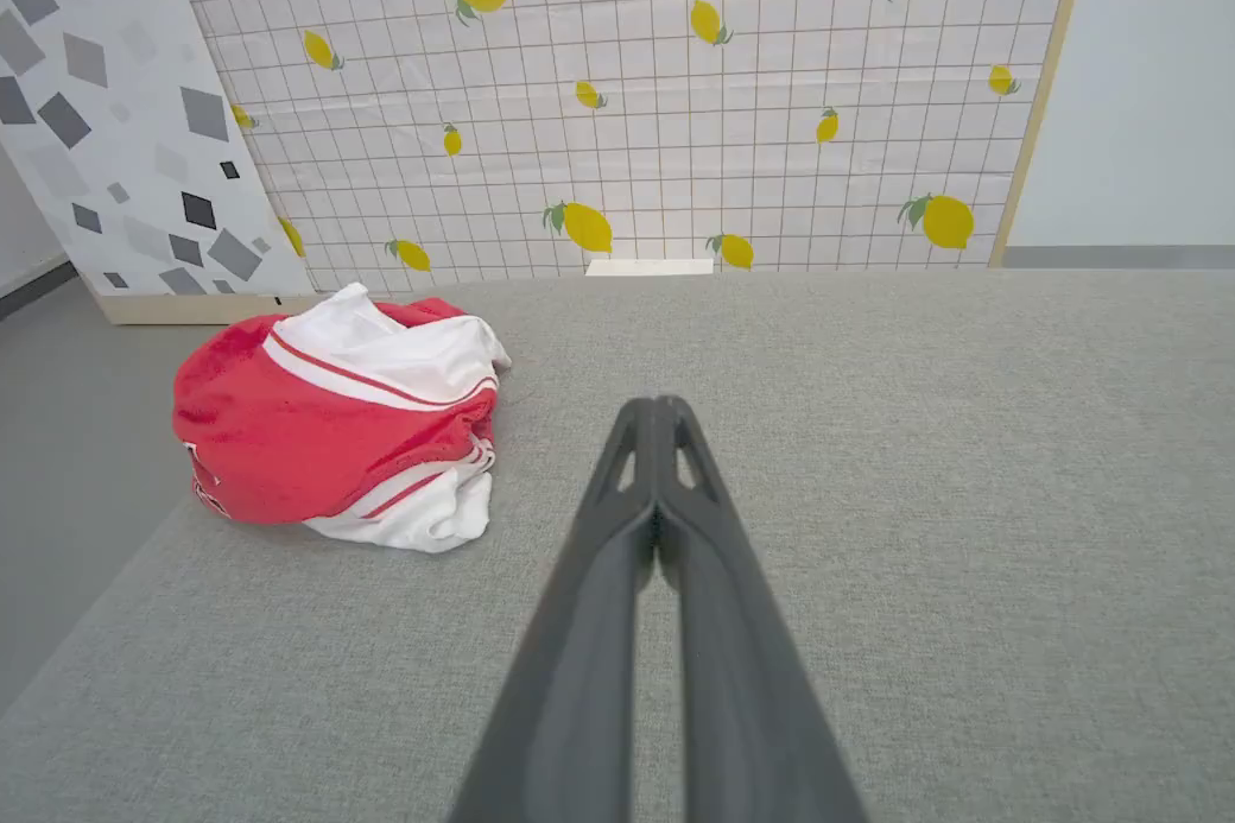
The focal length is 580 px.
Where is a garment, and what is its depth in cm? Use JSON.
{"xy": [335, 399], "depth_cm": 30.0}
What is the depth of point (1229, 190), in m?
0.995
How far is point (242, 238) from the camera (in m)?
1.076
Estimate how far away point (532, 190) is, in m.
0.962
